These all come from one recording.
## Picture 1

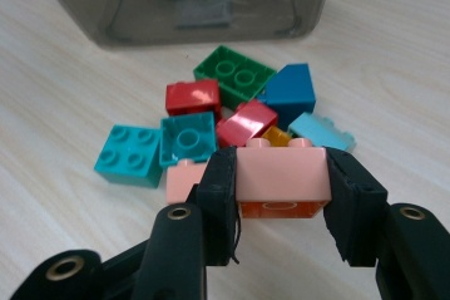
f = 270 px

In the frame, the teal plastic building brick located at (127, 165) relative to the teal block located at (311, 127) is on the left.
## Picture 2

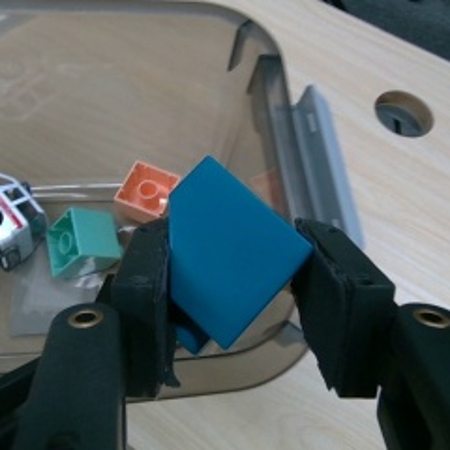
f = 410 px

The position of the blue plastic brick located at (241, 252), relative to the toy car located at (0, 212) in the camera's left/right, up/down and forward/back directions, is 11.8 centimeters right, 1.3 centimeters down and 13.4 centimeters back.
